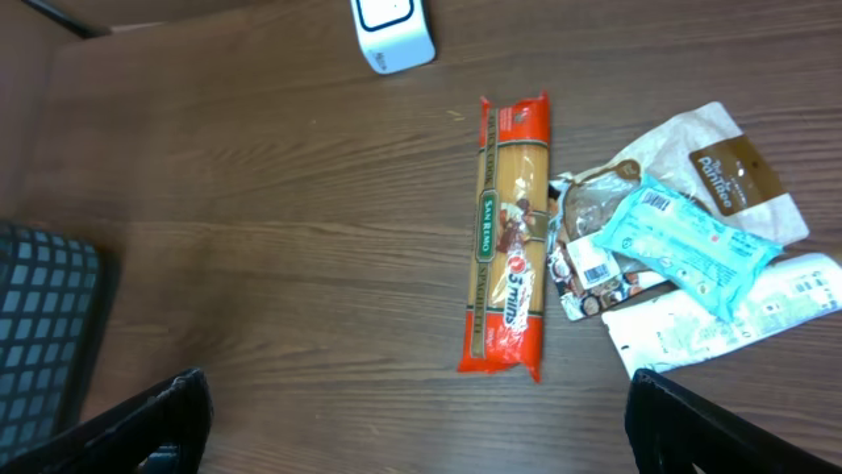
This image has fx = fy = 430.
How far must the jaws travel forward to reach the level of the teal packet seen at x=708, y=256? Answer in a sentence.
The approach-axis offset between the TCP and the teal packet seen at x=708, y=256 is 0.260 m.
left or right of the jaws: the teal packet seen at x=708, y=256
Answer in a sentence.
The teal packet seen at x=708, y=256 is positioned to the gripper's right.
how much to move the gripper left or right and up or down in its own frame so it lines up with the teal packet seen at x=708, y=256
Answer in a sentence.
In the tool frame, pointing the fingers straight at the teal packet seen at x=708, y=256 calls for a shift of 0.253 m to the right and 0.099 m down.
